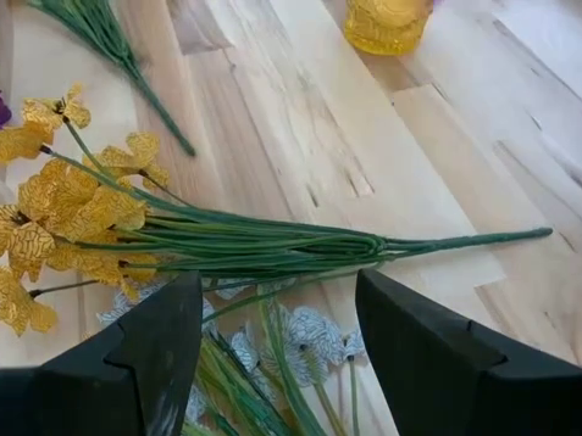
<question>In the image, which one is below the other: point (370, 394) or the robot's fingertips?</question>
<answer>Point (370, 394)</answer>
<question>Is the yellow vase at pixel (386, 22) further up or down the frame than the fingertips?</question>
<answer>Up</answer>
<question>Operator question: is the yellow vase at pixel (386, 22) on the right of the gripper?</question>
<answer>Yes</answer>
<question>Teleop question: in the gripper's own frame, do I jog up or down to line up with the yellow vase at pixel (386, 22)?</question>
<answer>Up</answer>
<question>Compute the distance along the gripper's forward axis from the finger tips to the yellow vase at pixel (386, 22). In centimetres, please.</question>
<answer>23.3 centimetres</answer>
